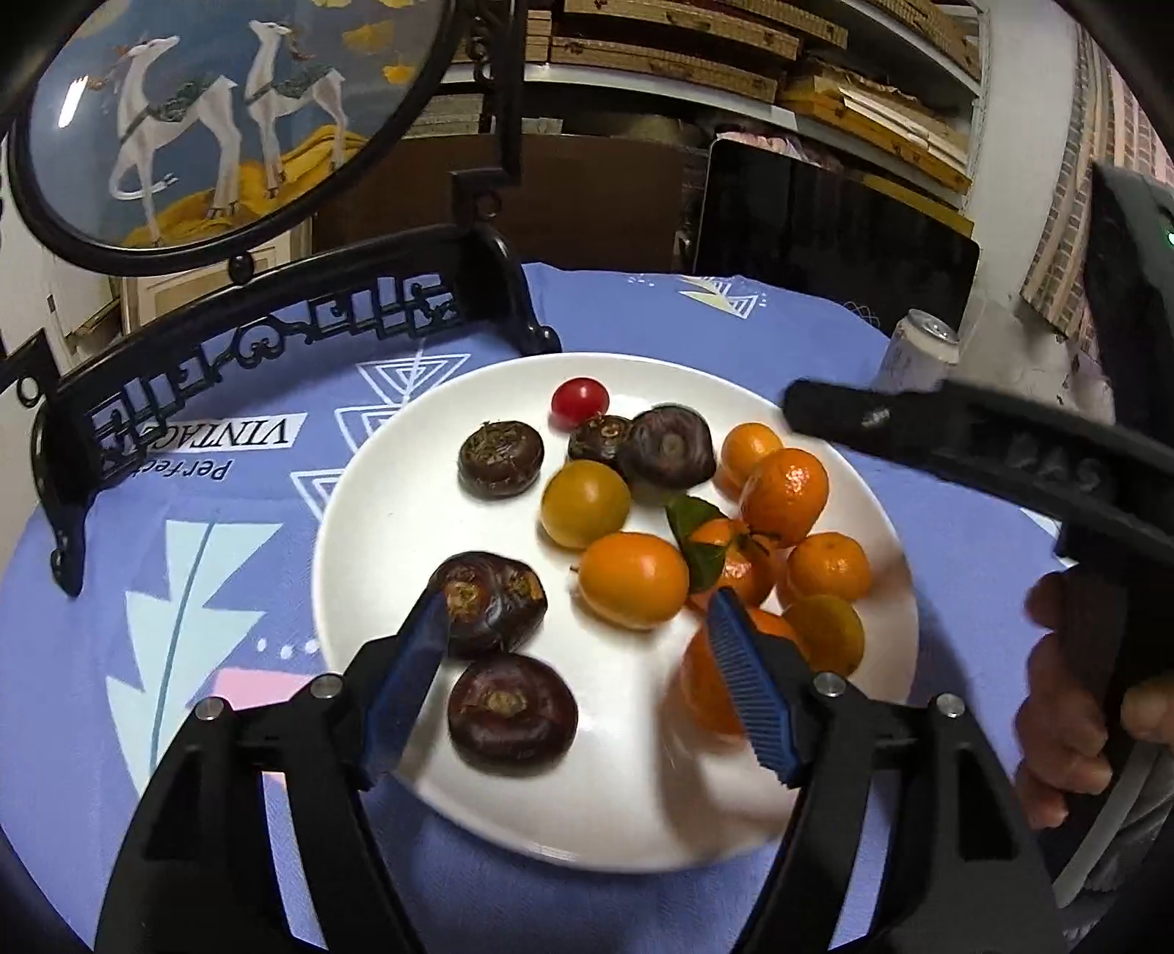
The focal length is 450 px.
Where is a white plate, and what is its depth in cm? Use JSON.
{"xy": [734, 793], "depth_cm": 11.7}
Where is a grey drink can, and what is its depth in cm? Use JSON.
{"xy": [918, 360], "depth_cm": 27.9}
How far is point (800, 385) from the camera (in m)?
0.127
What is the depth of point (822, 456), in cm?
22.4
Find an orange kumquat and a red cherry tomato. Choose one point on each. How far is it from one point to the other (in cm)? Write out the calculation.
Orange kumquat: at (633, 580), depth: about 15.5 cm
Red cherry tomato: at (580, 401), depth: about 23.5 cm
Difference across the image: about 7.9 cm
Depth difference = 23.5 - 15.5 = 8.0 cm
Total distance = sqrt(difference across the image^2 + depth difference^2) = sqrt(7.9^2 + 8.0^2) = 11.2 cm
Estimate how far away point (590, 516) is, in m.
0.181
